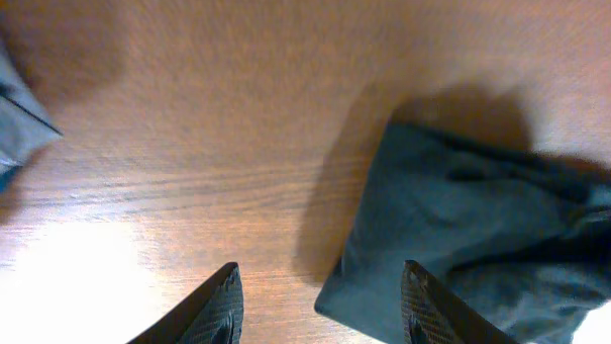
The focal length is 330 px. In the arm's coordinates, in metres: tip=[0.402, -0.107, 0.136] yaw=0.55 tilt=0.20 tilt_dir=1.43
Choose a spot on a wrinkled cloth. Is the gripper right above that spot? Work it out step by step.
Wrinkled cloth: pixel (523, 231)
Spot straight below the gripper: (297, 147)
Offset right in the picture: about 0.141 m
Offset up in the picture: about -0.040 m
Picture right, in the arm's axes = (cos(yaw), sin(yaw)) = (cos(0.55), sin(0.55)) = (0.853, 0.523)
Picture up, in the arm's axes = (-sin(yaw), cos(yaw)) = (-0.523, 0.853)
Move = offset right * picture right + offset up * picture up = 0.141 * (0.853, 0.523) + (-0.040) * (-0.523, 0.853) = (0.141, 0.040) m
New position = tip + move = (0.402, -0.107) + (0.141, 0.040) = (0.543, -0.067) m
Length of the move = sqrt(0.141^2 + 0.040^2) = 0.147 m
Lined up (within 0.02 m)? 0.147 >= 0.02, so no
